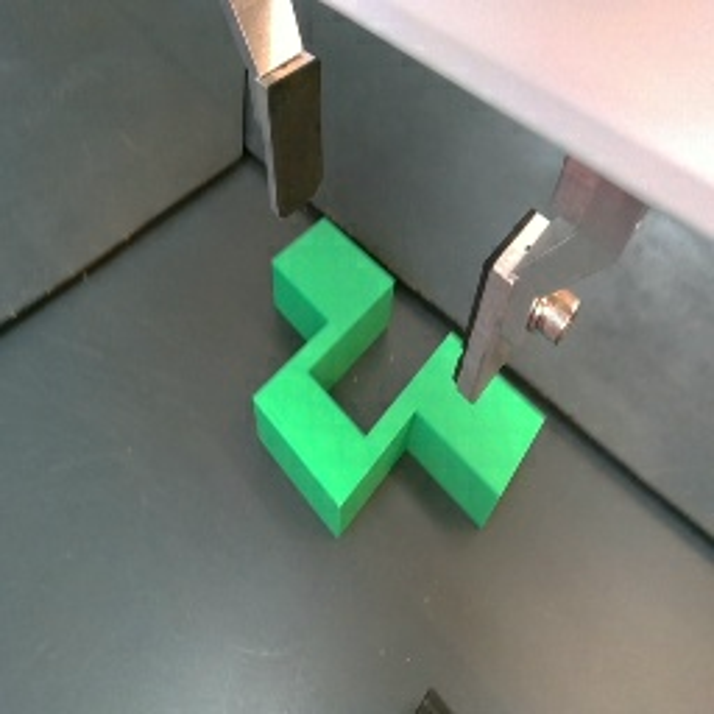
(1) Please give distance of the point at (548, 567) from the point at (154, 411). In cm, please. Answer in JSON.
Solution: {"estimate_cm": 21.8}
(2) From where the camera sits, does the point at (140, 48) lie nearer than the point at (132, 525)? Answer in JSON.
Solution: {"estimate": false}
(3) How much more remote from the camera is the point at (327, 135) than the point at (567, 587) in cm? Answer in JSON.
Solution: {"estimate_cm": 10.6}
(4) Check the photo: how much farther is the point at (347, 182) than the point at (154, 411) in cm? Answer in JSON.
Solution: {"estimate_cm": 6.9}
